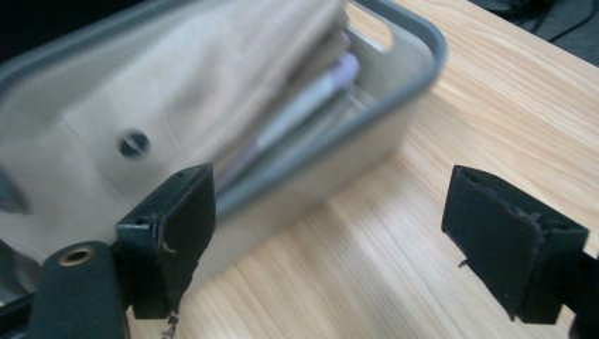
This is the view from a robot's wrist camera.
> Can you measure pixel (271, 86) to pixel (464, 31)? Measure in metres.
Roughly 0.239 metres
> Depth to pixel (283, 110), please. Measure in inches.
Roughly 8.2 inches
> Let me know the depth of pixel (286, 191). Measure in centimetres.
Roughly 17.3 centimetres
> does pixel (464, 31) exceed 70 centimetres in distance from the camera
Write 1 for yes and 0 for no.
0
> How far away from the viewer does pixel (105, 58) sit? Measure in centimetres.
Roughly 24.3 centimetres
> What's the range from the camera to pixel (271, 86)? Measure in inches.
Roughly 7.8 inches
